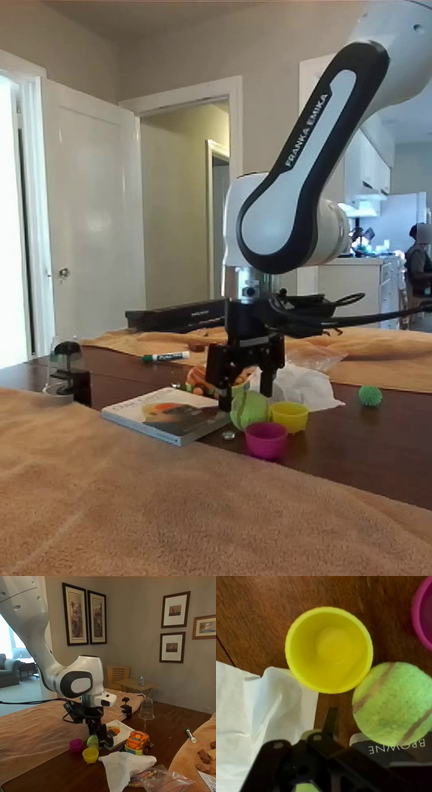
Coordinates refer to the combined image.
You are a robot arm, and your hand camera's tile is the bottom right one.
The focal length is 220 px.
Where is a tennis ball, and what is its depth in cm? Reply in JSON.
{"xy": [395, 705], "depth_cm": 13.8}
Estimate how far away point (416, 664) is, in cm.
18.9
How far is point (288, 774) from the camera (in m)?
0.109
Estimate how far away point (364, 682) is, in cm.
15.5
